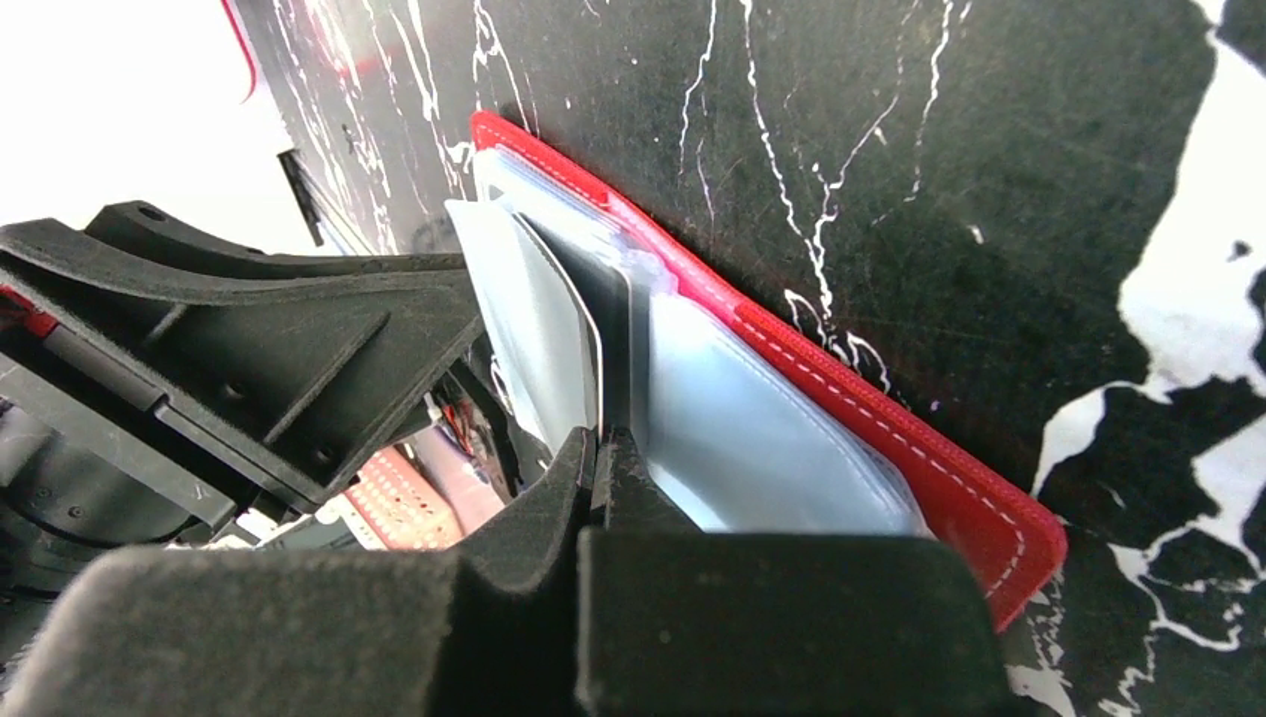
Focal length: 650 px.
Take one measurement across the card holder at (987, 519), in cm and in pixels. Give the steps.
True span ~ 10.5 cm
Opposite edges: (600, 180), (1040, 585)
Span in pixels = sqrt((1040 - 600)**2 + (585 - 180)**2) = 598 px
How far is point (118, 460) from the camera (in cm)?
16.7
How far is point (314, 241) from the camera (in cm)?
63.2
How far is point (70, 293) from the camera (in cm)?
16.0
